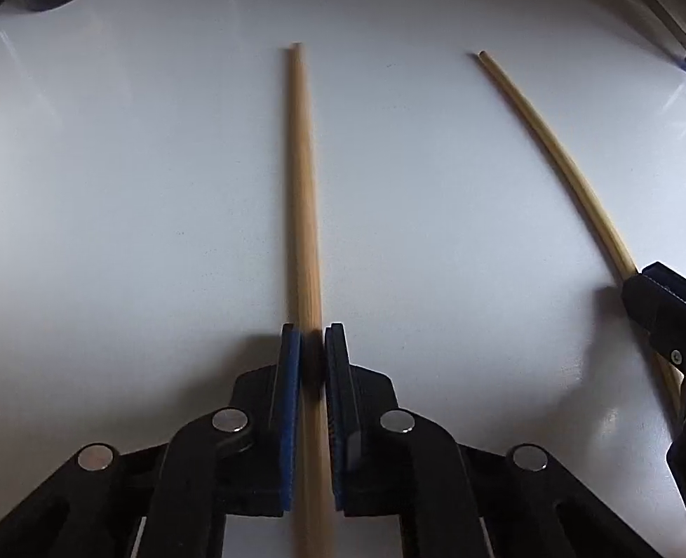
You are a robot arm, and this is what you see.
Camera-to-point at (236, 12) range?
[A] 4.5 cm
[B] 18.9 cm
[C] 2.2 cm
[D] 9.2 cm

B

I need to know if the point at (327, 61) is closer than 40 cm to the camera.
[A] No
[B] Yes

B

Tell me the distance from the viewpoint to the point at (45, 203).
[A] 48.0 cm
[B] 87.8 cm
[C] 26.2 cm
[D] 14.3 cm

D

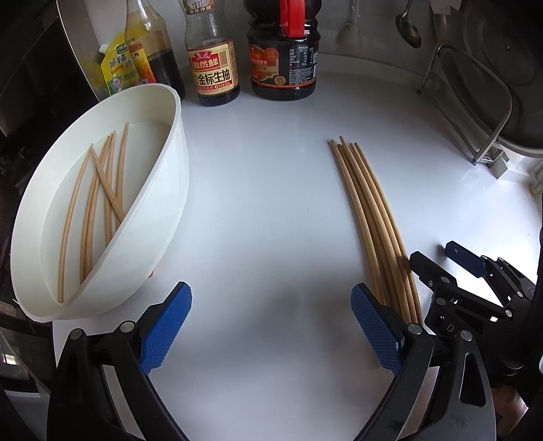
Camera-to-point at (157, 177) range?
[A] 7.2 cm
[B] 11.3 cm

B

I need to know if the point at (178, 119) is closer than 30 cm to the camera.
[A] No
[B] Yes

B

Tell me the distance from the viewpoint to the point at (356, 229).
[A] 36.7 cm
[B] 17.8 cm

B

